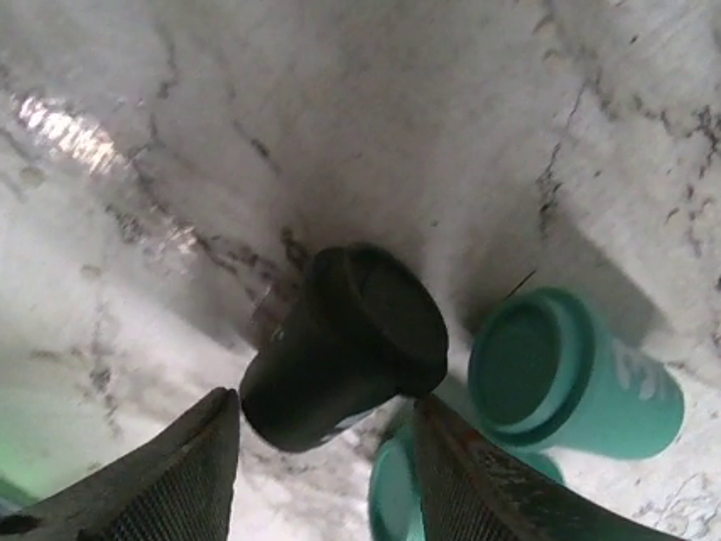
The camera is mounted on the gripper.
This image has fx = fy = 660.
Question: please estimate depth for the black tapered plastic coffee capsule seen at (341, 349)
[A] 12 cm [B] 24 cm
Answer: A

Question: Work out how far the surface at (443, 44) is from the camera's viewpoint.
[A] 7 cm [B] 13 cm
Answer: B

Question: How far back from the lens is the surface at (387, 360)?
[A] 52 cm [B] 12 cm [C] 6 cm [D] 25 cm
Answer: B

Question: Which has more distance from the camera: the surface at (189, 46) or the surface at (448, 306)?
[A] the surface at (189, 46) [B] the surface at (448, 306)
Answer: B

Question: What is the Euclidean distance between the black tapered plastic coffee capsule seen at (341, 349) and the surface at (443, 44)?
[A] 4 cm [B] 6 cm
Answer: B

